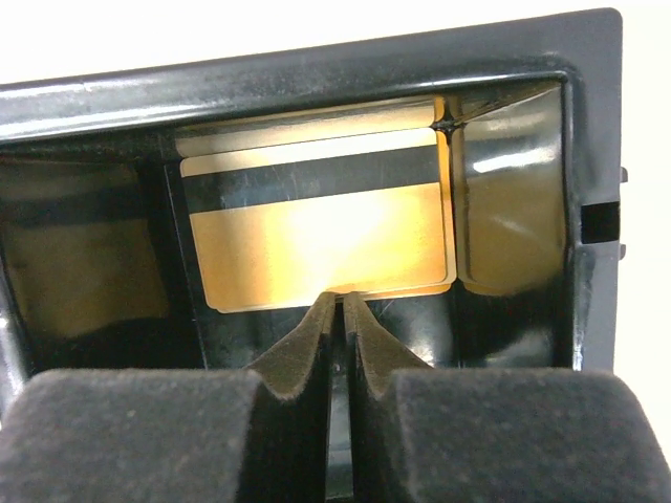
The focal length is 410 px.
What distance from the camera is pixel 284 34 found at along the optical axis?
0.132 m

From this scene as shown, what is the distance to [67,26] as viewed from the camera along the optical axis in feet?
0.430

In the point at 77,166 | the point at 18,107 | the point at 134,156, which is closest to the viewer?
the point at 18,107

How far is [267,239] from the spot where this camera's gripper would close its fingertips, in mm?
34

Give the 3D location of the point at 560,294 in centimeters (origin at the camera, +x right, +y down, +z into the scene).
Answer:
(4.1, 0.7, 7.8)

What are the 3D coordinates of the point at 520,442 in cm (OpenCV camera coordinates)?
(1.3, 1.4, 3.1)

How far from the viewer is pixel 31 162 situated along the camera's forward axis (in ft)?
0.253

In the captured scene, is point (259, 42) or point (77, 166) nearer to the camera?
point (77, 166)

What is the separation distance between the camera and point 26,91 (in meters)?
0.068

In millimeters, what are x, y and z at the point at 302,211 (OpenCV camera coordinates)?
(-13, -15, 138)

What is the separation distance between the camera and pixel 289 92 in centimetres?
6.9

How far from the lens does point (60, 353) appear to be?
0.273 feet

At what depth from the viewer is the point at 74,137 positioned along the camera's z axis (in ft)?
0.232

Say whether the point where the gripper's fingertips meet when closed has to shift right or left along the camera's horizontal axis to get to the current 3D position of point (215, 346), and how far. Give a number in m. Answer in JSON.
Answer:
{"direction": "left", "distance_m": 0.045}

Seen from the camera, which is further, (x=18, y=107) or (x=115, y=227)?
(x=115, y=227)

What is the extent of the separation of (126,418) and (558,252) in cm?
7.4

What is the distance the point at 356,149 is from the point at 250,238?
46mm

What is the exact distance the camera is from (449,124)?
4.87 inches

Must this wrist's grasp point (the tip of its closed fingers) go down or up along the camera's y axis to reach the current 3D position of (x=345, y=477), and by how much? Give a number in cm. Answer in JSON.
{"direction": "down", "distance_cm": 7.3}

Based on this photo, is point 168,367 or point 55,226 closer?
point 55,226

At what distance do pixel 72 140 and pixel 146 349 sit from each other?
0.208ft

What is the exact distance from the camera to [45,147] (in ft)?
0.244

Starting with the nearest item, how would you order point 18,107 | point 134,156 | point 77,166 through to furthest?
1. point 18,107
2. point 77,166
3. point 134,156

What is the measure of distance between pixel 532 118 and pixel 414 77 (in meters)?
0.026

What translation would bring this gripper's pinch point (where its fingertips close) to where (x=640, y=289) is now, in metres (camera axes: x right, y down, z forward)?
(0.115, -0.003, 0.006)

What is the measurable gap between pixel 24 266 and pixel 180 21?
0.096 metres
